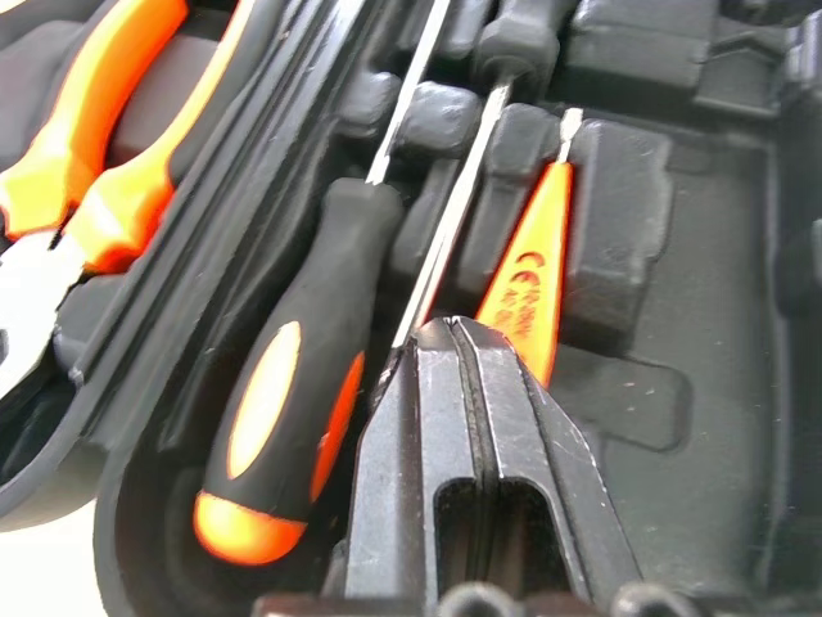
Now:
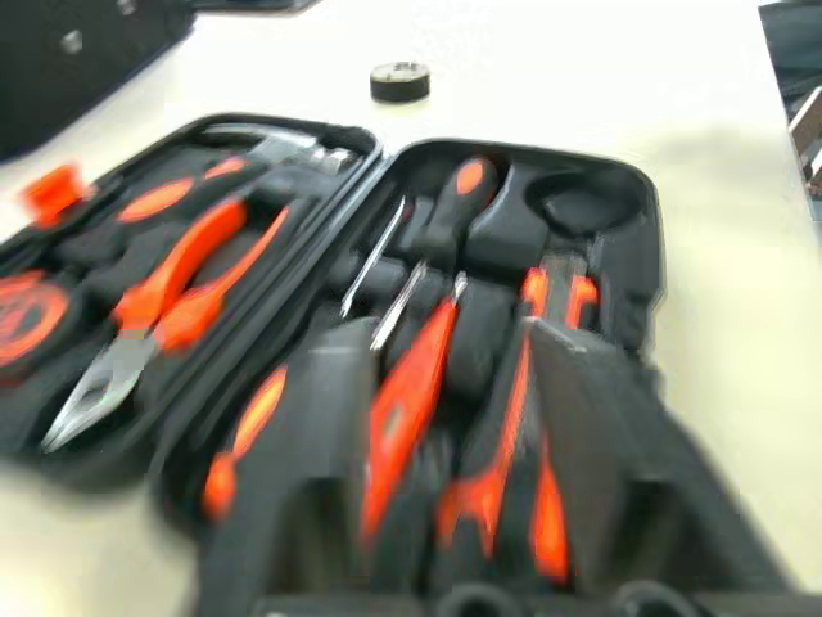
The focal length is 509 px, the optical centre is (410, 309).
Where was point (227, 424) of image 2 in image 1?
[218, 407]
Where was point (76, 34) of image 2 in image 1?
out of view
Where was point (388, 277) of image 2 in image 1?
[447, 113]
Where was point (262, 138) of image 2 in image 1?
out of view
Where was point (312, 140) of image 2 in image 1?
out of view
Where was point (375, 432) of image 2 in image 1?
hidden
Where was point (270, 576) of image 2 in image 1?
on the gripper
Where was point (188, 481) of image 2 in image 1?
[167, 501]
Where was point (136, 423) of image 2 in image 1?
[62, 417]
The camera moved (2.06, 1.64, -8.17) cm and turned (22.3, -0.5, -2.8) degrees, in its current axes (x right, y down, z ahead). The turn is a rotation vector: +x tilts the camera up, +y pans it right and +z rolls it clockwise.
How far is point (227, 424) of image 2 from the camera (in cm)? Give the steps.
Match in image 1: (218, 407)
Lens distortion: small
Without the rotation = (218, 407) rotated by (-22.3, 0.5, 2.8) degrees = (181, 629)
Disparity in y = 629 - 424 = 205 px
Pixels from centre = 629 - 309 = 320 px
Depth = (focal length * move down - pixels from centre * move ahead) / disparity = (509 * 1.64 - 320 * (-8.17)) / 205 = (834.76 - (-2614.4)) / 205 = 3449.16 / 205 = 16.8 cm
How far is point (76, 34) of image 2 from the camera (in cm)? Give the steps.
Match in image 1: out of view, so can't triangulate
Depth by eye ~ 34.8 cm
